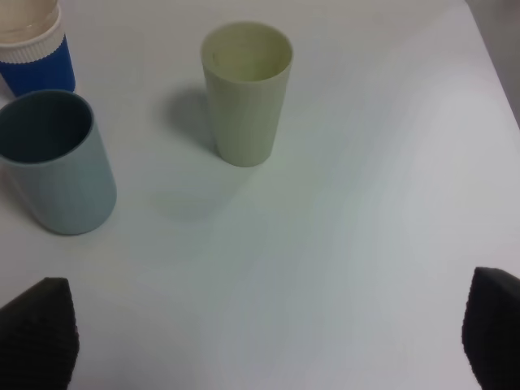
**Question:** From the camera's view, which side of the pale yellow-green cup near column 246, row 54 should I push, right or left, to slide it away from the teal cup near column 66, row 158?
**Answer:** Left

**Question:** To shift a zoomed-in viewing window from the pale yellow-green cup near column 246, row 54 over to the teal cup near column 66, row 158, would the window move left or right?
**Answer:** Left

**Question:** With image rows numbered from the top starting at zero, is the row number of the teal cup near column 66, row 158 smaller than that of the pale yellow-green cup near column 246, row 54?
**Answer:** No

